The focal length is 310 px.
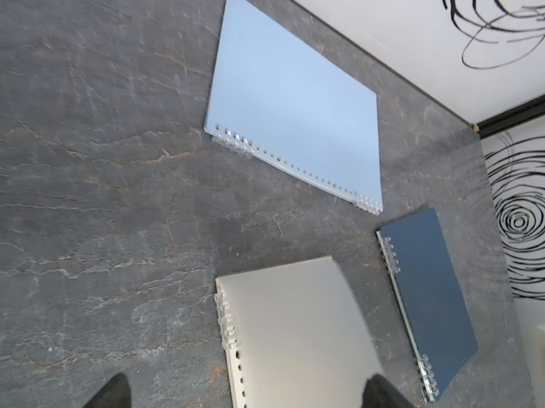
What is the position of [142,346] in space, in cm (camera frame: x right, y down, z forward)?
(-9.5, 9.7, 22.1)

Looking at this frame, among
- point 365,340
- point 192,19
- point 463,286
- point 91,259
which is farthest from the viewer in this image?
point 463,286

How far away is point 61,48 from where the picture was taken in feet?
0.774

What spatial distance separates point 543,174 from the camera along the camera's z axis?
692 millimetres

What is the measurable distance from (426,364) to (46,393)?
16.22 inches

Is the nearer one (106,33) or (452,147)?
(106,33)

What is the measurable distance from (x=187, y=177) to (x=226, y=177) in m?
0.041

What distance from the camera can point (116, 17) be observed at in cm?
27.1

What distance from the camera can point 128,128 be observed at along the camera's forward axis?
0.253 m

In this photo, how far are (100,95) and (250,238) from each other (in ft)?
0.568

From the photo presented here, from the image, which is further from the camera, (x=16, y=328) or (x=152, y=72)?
(x=152, y=72)

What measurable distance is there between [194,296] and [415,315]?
12.09 inches

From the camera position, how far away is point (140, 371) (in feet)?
0.707

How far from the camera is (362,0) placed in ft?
1.605

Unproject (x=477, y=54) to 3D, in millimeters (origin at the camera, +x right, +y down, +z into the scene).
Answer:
(361, -249, 593)

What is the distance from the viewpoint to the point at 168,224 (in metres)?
0.255

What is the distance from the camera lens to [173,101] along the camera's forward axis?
286mm
